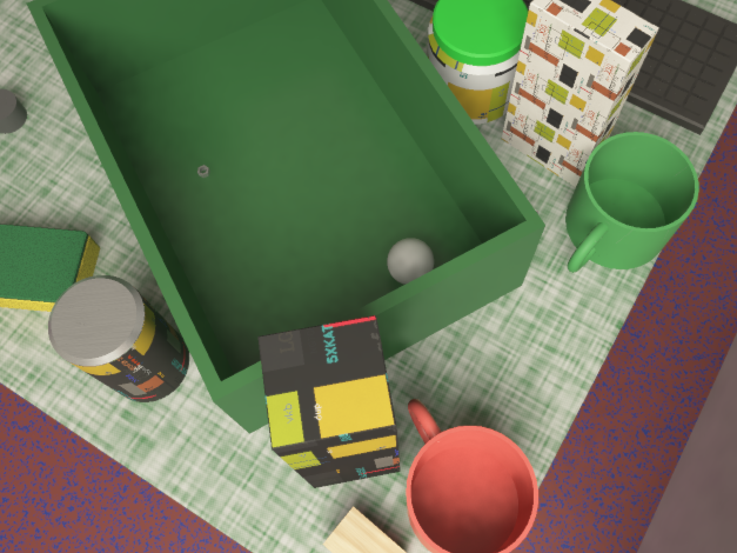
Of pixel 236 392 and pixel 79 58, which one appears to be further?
pixel 79 58

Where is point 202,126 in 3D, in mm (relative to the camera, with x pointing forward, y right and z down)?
(710, -157, -142)

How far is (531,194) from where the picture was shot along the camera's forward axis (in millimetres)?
670

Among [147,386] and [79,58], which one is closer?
[147,386]

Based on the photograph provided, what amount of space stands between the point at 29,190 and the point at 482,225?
0.41 metres

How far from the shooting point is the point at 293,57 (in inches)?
28.95

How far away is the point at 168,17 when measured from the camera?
2.277 feet

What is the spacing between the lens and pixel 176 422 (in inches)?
23.98

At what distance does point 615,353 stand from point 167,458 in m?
0.88

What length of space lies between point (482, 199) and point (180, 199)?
277 millimetres

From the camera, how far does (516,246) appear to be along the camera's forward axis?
1.754 feet

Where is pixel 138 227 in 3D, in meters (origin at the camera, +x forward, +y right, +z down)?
(0.542, -0.165, -0.035)

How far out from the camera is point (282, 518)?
1.893ft

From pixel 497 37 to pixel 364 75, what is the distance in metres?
0.16

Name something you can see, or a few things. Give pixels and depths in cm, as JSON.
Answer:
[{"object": "mug", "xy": [468, 490], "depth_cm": 57.3}, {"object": "block", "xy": [361, 539], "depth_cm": 53.8}, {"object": "sponge", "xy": [22, 265], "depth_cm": 63.2}, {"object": "cylinder", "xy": [2, 111], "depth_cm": 70.5}]

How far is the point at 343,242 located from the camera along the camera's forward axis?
658 millimetres

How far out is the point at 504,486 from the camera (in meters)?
0.57

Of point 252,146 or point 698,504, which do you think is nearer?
point 252,146
